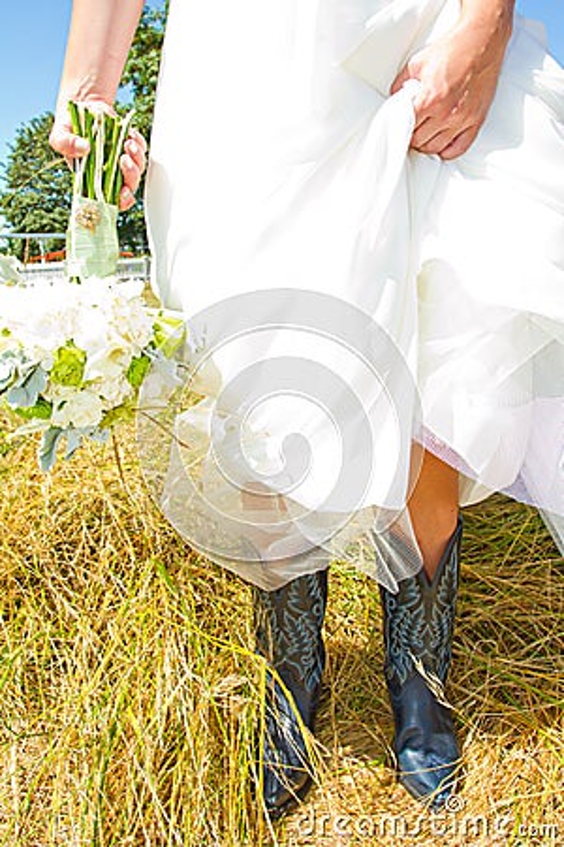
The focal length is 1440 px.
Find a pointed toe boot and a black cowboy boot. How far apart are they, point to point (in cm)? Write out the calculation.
Pointed toe boot: pixel (297, 687), depth: about 176.1 cm
Black cowboy boot: pixel (422, 678), depth: about 174.3 cm
Difference in the image plane: about 15.0 cm
Depth difference = 176.1 - 174.3 = 1.8 cm
Total distance = sqrt(difference in the image plane^2 + depth difference^2) = sqrt(15.0^2 + 1.8^2) = 15.1 cm
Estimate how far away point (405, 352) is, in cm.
153.7
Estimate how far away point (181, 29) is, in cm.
162.4
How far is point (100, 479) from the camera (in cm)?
223.9
